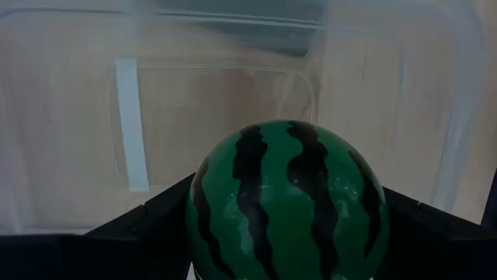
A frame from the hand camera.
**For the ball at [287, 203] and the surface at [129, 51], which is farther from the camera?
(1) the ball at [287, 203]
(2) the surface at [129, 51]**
2

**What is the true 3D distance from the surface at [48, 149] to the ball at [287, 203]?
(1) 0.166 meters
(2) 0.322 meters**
1

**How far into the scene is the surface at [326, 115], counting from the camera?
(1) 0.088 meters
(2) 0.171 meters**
2

